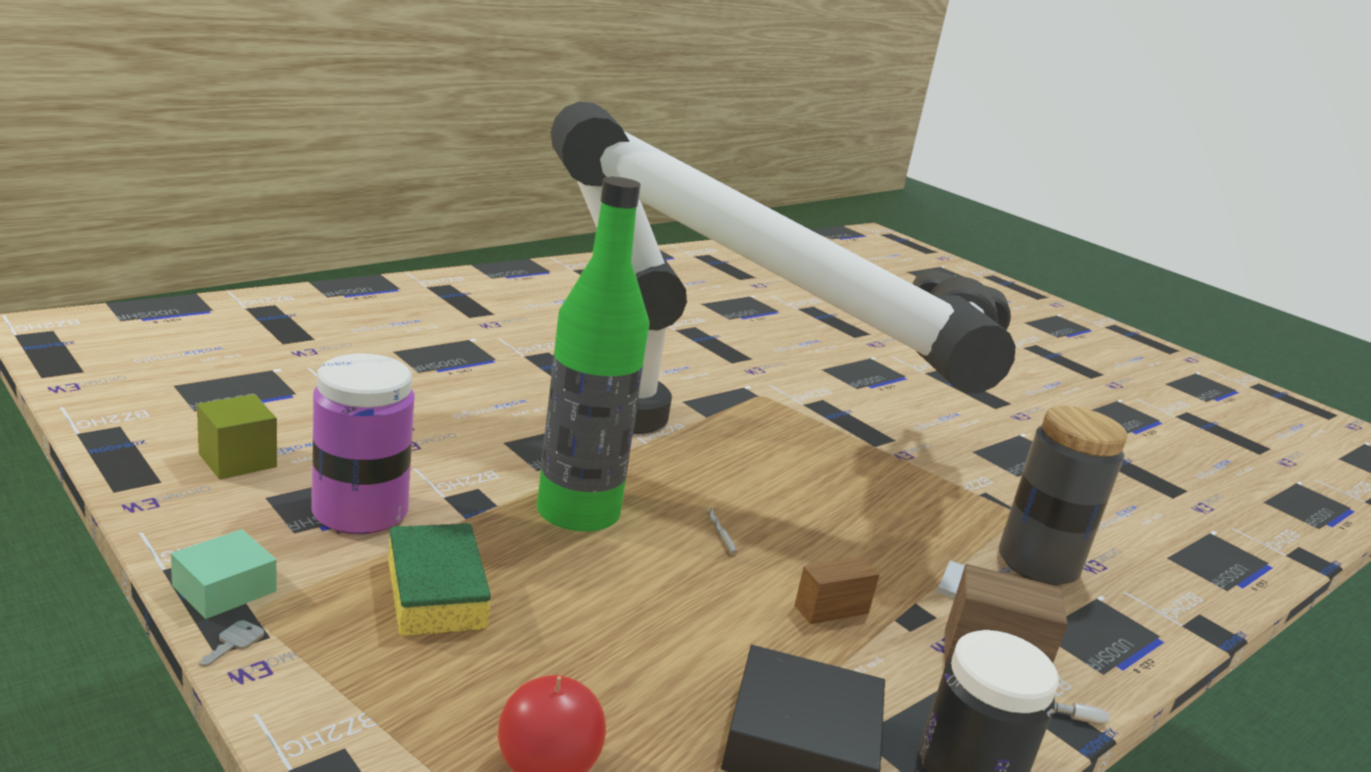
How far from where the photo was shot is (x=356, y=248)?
3.383 m

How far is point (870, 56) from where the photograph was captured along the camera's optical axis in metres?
5.005

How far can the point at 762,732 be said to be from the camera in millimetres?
688

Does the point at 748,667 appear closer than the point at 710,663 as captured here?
Yes

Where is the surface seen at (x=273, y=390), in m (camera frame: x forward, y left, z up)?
(1.079, 0.415, -0.004)

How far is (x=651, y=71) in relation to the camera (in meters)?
4.017

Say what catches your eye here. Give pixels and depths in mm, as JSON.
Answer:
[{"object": "plug", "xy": [1084, 712], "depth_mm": 797}]

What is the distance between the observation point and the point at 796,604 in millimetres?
876

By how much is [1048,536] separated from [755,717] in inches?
14.94

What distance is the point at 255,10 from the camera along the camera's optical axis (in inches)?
112.74

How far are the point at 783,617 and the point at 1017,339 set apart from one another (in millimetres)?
864

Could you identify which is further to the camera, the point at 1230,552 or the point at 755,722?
the point at 1230,552

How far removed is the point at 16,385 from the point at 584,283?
580mm

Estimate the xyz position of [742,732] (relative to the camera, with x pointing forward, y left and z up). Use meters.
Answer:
(0.685, -0.037, -0.222)

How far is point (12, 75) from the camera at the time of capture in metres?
2.514

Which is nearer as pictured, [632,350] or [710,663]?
[710,663]

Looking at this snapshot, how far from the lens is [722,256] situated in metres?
1.726

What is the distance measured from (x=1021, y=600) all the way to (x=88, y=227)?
2.720 m
